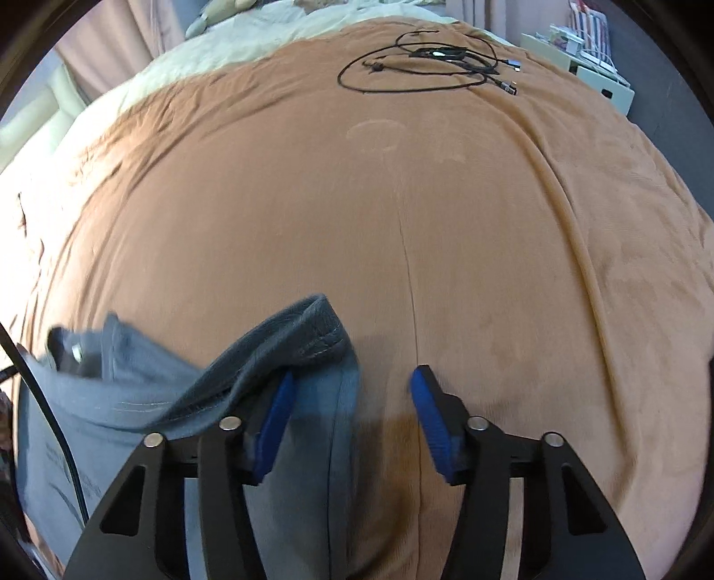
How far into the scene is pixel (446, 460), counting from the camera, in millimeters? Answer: 63 millimeters
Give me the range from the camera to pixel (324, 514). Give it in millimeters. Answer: 90 millimeters
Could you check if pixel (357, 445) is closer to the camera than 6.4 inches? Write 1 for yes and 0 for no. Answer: 1
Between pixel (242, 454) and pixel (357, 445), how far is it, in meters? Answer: 0.056 meters
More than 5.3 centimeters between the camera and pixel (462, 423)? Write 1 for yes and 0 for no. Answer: 1
